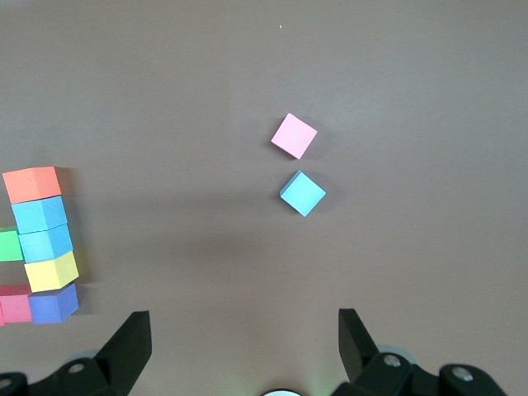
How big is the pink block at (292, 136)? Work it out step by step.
Physical size: about 6.0 cm
Edges: (284, 150), (303, 122)
Size in pixels = sqrt((303 - 284)^2 + (150 - 122)^2) = 34 px
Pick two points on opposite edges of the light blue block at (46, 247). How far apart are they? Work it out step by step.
Physical size: about 5.7 cm
Edges: (43, 231), (49, 259)
Size in pixels = sqrt((49 - 43)^2 + (259 - 231)^2) = 29 px
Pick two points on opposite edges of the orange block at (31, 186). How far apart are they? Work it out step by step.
Physical size: about 6.0 cm
Edges: (29, 168), (34, 200)
Size in pixels = sqrt((34 - 29)^2 + (200 - 168)^2) = 32 px
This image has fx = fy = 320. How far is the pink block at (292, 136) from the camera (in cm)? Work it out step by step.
Distance from the camera = focal length * physical size / size in pixels = 320 * 6.0 / 34 = 56.5 cm
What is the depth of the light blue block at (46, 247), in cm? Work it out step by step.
Distance from the camera = focal length * physical size / size in pixels = 320 * 5.7 / 29 = 62.9 cm
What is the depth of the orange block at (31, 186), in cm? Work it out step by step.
Distance from the camera = focal length * physical size / size in pixels = 320 * 6.0 / 32 = 60.0 cm
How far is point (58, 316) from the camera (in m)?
0.641
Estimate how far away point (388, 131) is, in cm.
61.9
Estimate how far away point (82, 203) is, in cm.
66.6
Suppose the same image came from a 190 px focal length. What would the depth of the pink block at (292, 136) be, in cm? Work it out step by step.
Distance from the camera = focal length * physical size / size in pixels = 190 * 6.0 / 34 = 33.5 cm
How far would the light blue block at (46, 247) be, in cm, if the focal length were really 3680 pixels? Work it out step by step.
Distance from the camera = focal length * physical size / size in pixels = 3680 * 5.7 / 29 = 723.3 cm
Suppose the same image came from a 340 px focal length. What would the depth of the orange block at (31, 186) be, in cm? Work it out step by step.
Distance from the camera = focal length * physical size / size in pixels = 340 * 6.0 / 32 = 63.8 cm
